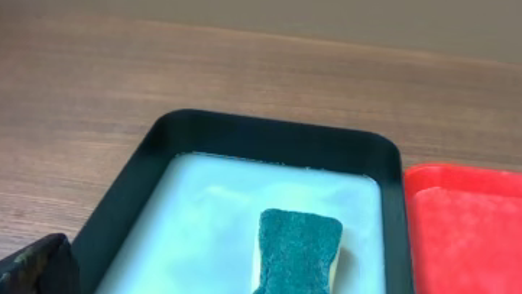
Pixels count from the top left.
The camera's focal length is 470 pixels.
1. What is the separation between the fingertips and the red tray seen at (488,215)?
about 11.6in
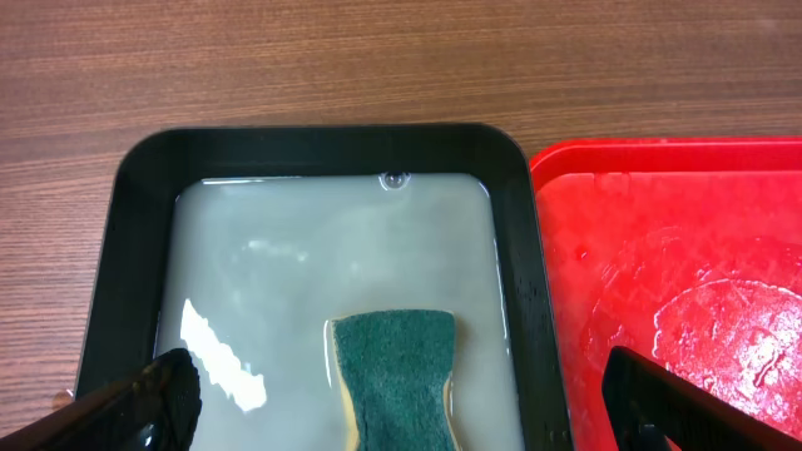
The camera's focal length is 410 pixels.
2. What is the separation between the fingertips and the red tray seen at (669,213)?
about 8.1in
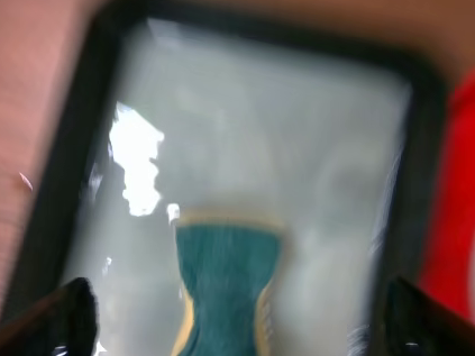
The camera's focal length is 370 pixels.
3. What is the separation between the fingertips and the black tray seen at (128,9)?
about 6.8in
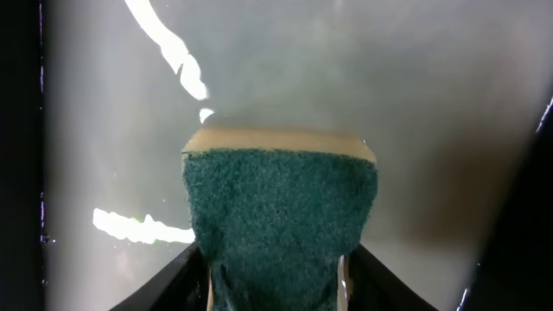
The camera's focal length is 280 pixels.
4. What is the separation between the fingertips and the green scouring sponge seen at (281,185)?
about 1.1in
